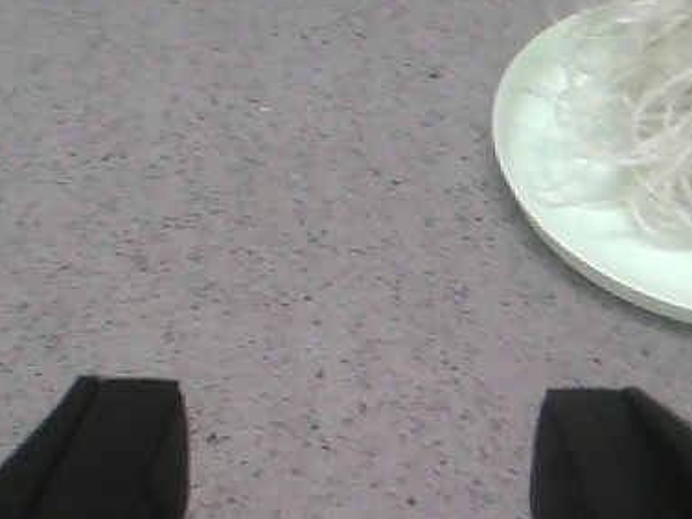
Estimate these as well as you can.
### Estimate the camera's range to the point at (201,69). Answer in cm. Just the number.
41.8

### Which one's nearer, the point at (284,481) or the point at (407,118)?
point at (284,481)

### Which has more distance from the camera: the point at (78,118) or the point at (691,505)?
point at (78,118)

### How far from the camera would you say the point at (39,341) is? Answer in cm. Just the number.
32.4

